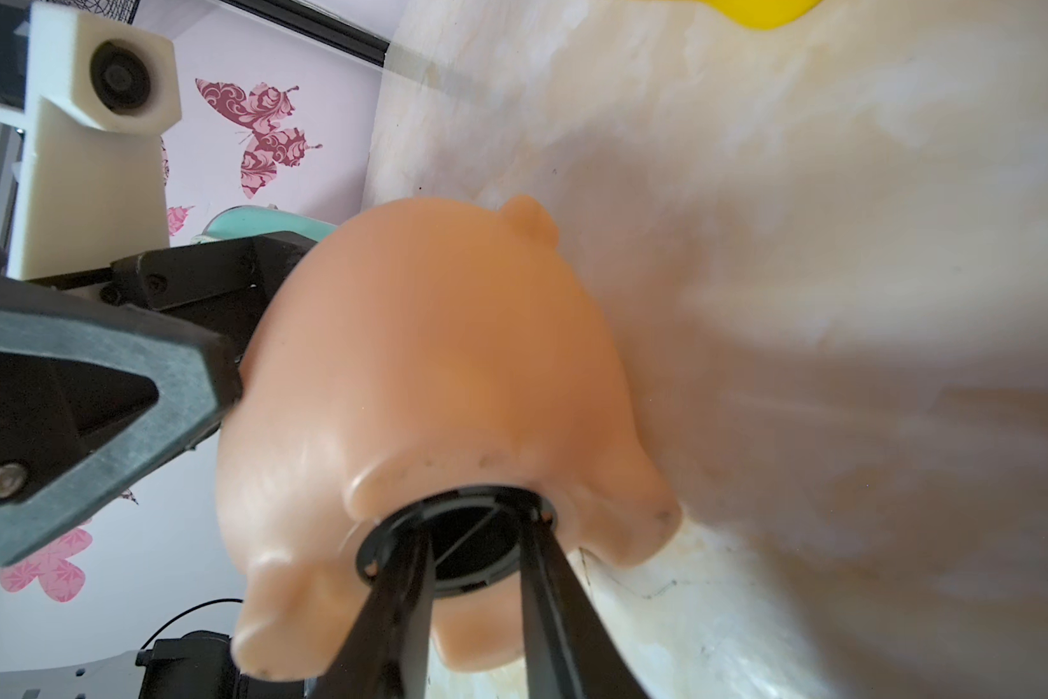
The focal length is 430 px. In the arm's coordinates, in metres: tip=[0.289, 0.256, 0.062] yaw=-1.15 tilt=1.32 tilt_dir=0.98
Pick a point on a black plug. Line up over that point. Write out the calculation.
Black plug: pixel (466, 535)
Spot straight below the gripper: (476, 551)
Offset right in the image: about 0.006 m, after correcting for the viewing angle (in raw pixels, the point is left of the landing spot)
Offset up in the image: about 0.003 m
Image right, in the arm's axes = (cos(yaw), sin(yaw)) = (cos(-1.15), sin(-1.15)) = (0.408, -0.913)
Image up, in the arm's axes = (-sin(yaw), cos(yaw)) = (0.913, 0.408)
Move = offset right * image right + offset up * image up = 0.006 * (0.408, -0.913) + 0.003 * (0.913, 0.408) = (0.005, -0.004) m
New position = tip + move = (0.289, 0.256) + (0.005, -0.004) = (0.294, 0.252) m
Distance to move = sqrt(0.005^2 + (-0.004)^2) = 0.006 m
Lined up before the move (within 0.02 m)? 0.006 < 0.02, so yes
